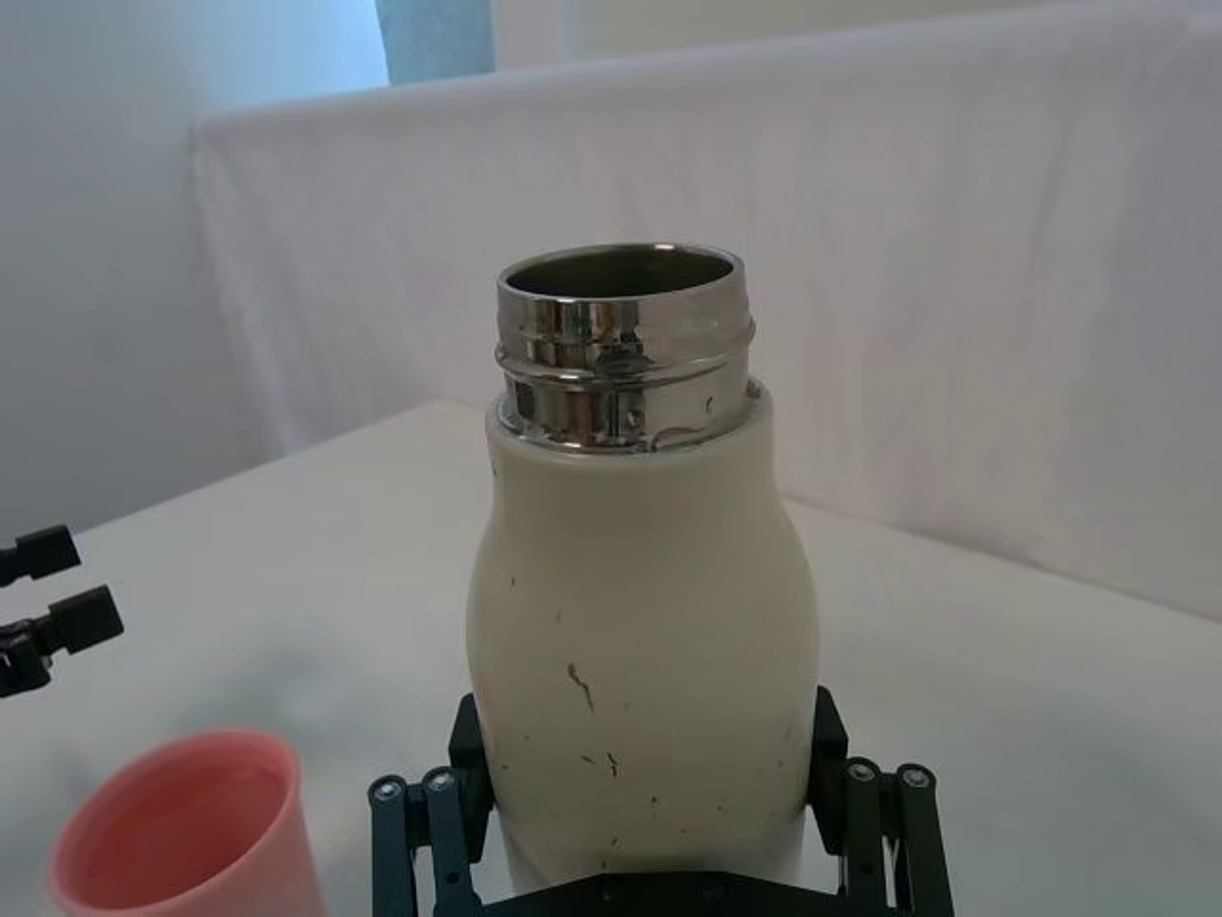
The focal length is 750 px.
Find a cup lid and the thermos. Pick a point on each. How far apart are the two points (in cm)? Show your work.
Cup lid: pixel (180, 853), depth: about 25.1 cm
Thermos: pixel (640, 650), depth: about 11.8 cm
Offset across the image: about 18.1 cm
Depth offset = 25.1 - 11.8 = 13.3 cm
Total distance = sqrt(offset across the image^2 + depth offset^2) = sqrt(18.1^2 + 13.3^2) = 22.5 cm
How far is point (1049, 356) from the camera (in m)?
0.40
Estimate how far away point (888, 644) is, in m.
0.40
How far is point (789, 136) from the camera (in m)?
0.45
